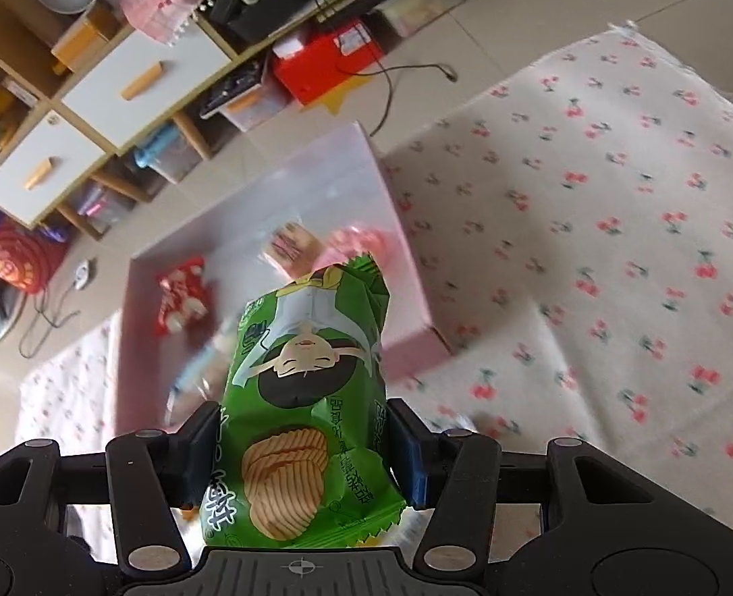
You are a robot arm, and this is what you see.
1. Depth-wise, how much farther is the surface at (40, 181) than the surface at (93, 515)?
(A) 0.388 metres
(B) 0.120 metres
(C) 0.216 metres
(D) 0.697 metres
(D)
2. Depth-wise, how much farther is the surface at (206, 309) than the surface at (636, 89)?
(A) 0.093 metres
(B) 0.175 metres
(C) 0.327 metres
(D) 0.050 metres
(A)
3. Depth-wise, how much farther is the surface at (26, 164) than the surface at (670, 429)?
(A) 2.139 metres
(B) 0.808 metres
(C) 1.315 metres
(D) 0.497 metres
(B)
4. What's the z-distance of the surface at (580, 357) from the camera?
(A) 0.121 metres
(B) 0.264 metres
(B)
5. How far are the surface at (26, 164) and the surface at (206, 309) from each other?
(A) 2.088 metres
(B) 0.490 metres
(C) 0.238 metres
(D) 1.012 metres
(D)
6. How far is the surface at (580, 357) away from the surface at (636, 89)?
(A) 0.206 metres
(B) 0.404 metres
(A)
